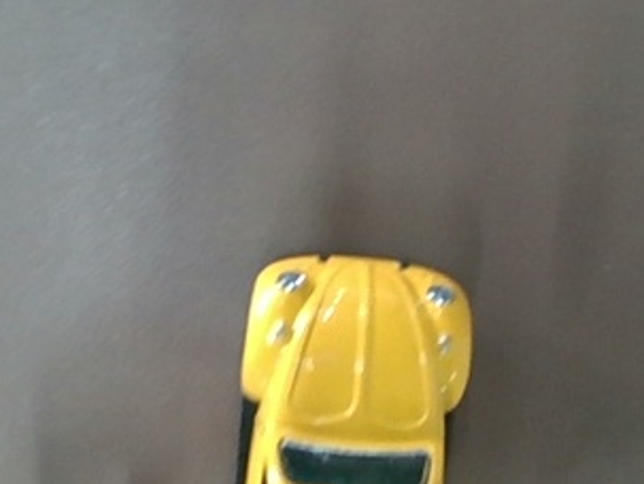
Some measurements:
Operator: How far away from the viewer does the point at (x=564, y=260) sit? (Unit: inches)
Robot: 7
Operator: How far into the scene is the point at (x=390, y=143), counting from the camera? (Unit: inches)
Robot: 7
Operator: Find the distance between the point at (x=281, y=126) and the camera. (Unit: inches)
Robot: 7
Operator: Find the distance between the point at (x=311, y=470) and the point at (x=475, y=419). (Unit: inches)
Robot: 2
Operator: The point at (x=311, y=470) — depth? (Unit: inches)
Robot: 6
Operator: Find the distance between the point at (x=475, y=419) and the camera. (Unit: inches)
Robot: 8
